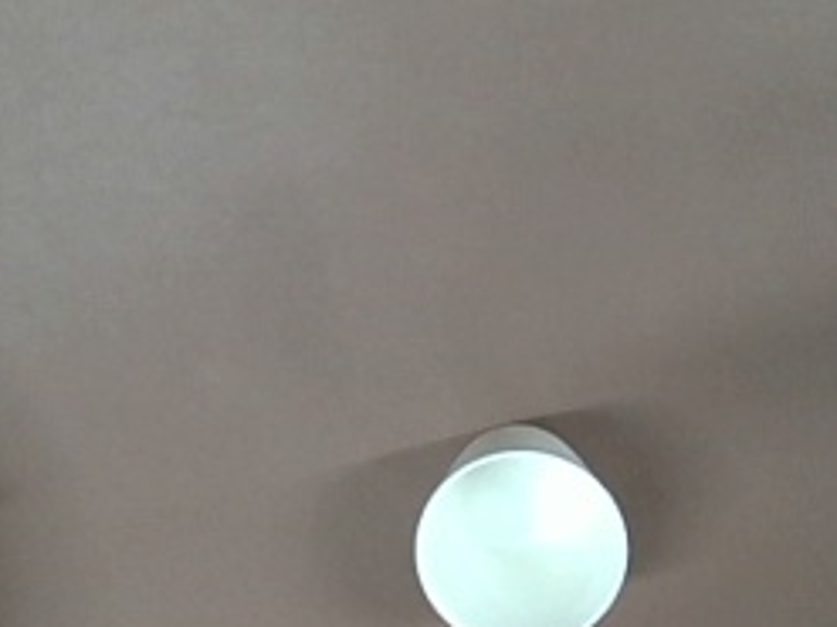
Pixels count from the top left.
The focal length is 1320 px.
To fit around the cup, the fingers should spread 8cm.
